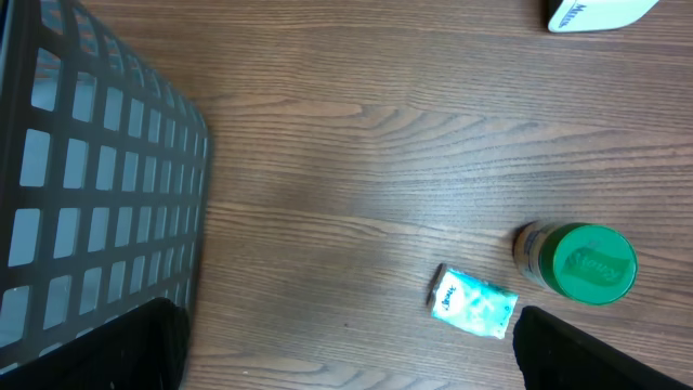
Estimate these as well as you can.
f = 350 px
(1) Width of the teal packet please.
Solution: 5.1 cm
(2) What's the end-to-end length of the teal packet?
Solution: 7.7 cm
(3) For this image, determine the depth of the teal packet.
Solution: 34.3 cm
